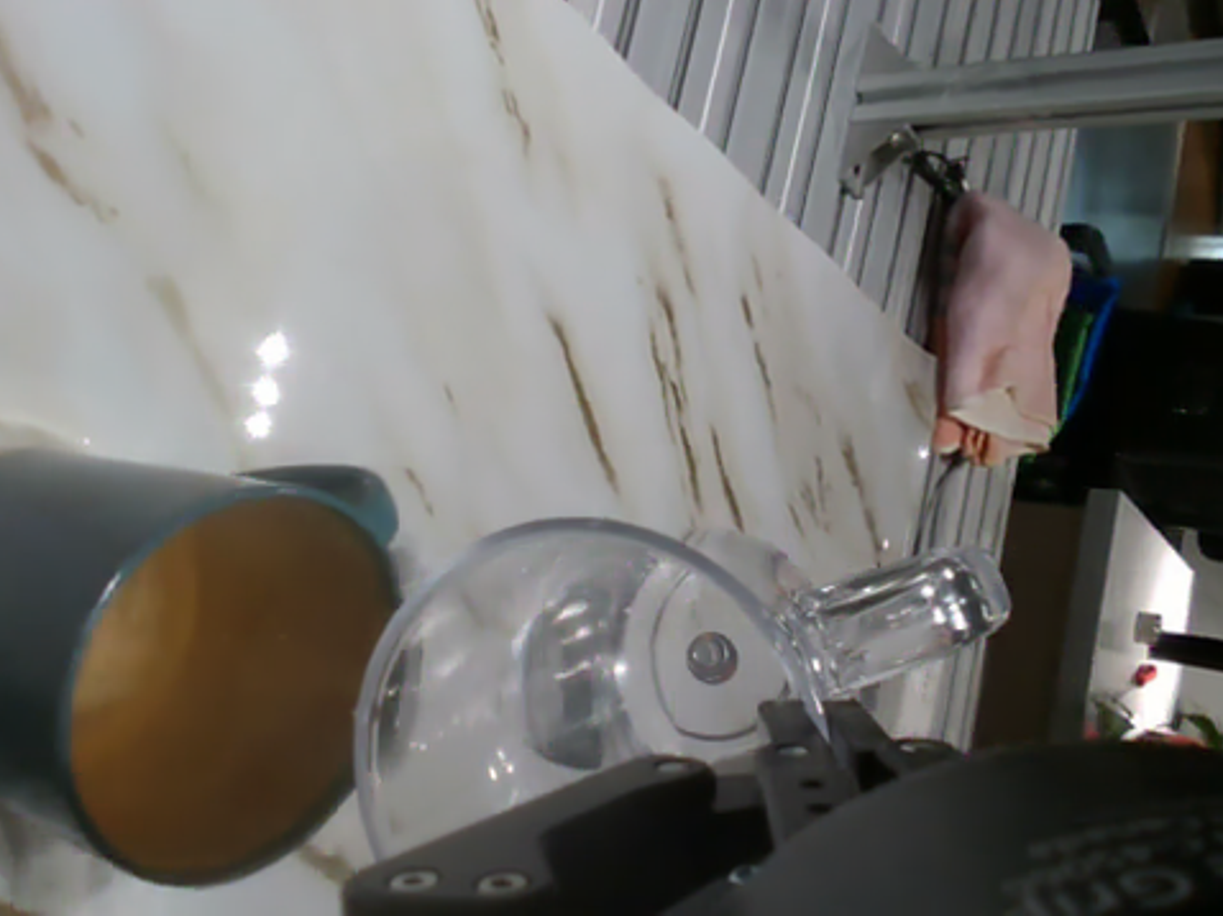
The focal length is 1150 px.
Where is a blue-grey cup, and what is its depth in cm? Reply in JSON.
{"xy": [124, 735], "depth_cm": 30.2}
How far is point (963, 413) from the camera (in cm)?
82.6
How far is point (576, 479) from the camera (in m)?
0.496
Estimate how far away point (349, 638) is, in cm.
27.7
